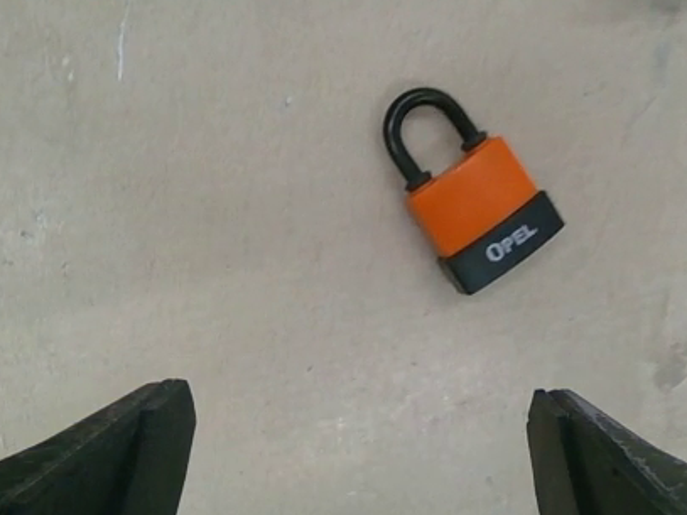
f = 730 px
Poking the padlock so it moves toward the image's vertical centre line: right or left side?
Right.
If the robot turns its camera a little to the left, does the padlock move toward the middle of the view?
No.
